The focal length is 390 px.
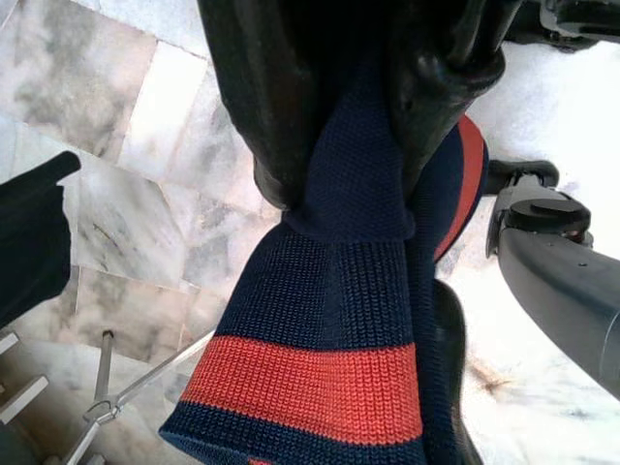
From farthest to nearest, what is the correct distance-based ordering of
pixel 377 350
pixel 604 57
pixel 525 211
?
pixel 604 57 → pixel 525 211 → pixel 377 350

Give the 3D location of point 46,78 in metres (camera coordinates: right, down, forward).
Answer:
(-0.554, -0.341, 0.805)

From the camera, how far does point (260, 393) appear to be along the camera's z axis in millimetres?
74

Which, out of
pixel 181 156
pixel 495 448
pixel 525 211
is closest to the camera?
pixel 525 211

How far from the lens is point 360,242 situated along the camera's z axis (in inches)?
2.62

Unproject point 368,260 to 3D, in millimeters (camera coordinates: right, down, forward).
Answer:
(10, 3, 67)

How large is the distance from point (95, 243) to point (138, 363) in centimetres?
38.6

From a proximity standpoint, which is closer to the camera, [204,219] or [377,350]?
[377,350]

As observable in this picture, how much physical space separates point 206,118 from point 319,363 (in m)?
0.776

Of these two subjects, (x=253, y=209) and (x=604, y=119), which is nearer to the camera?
(x=604, y=119)

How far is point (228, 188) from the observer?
82.7 cm

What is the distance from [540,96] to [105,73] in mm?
806

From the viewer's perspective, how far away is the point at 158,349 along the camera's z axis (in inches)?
42.16

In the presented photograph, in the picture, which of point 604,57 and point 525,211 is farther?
point 604,57

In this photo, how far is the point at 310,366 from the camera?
0.245ft

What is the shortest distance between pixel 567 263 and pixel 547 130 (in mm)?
459

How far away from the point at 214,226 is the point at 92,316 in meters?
0.485

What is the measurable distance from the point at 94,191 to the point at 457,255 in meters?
0.815

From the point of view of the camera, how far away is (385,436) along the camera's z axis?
0.207 feet

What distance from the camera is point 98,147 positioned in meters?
0.845

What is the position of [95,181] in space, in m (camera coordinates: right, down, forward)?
(-0.493, -0.136, 0.883)

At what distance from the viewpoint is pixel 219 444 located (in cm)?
7.0

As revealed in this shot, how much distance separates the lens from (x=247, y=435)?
7.1 cm
